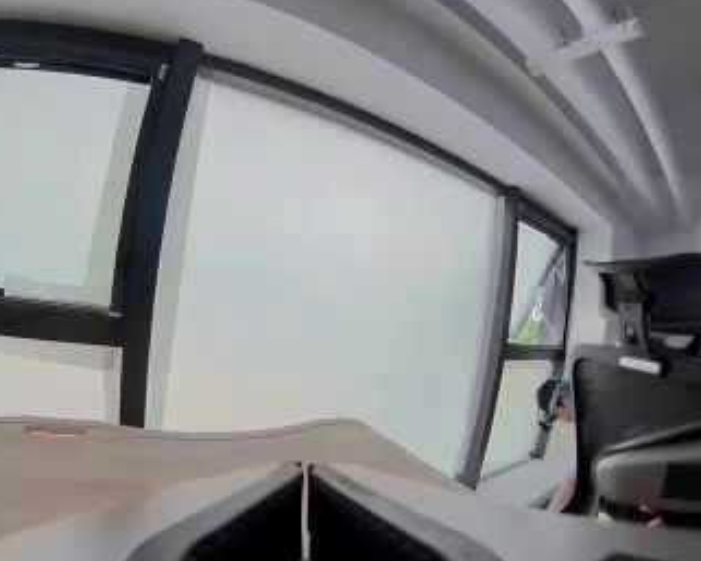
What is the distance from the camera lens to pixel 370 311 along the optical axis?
1330mm

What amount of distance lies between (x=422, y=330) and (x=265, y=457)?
1.072 metres

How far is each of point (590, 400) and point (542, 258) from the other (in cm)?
169.0

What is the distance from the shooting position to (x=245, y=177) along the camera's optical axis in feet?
3.438

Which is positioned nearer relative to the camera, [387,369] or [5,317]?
[5,317]

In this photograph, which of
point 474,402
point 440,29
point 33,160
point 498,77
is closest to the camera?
point 33,160

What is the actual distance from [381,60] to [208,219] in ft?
2.414

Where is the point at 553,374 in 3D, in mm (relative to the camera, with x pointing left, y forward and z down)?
(-1512, 2239, 665)

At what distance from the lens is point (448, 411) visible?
1.627 meters

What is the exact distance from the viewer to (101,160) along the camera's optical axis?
0.782 meters

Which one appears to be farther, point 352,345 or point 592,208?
point 592,208

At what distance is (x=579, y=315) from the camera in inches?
84.68

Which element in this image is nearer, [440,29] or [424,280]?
[440,29]

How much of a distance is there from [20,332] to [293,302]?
0.865 meters

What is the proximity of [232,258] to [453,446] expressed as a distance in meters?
1.507

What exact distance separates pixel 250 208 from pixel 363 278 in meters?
0.516

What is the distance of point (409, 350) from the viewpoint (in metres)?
1.455

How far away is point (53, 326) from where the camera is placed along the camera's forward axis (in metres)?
0.674

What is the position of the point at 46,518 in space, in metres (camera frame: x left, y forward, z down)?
(0.351, 0.233, 0.283)

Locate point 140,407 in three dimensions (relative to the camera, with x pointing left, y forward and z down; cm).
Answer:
(58.4, 77.3, 35.8)

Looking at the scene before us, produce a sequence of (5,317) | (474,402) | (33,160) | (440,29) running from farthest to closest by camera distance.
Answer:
(474,402), (440,29), (33,160), (5,317)

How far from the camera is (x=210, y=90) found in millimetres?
974

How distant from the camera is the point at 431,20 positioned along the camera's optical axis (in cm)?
99.8
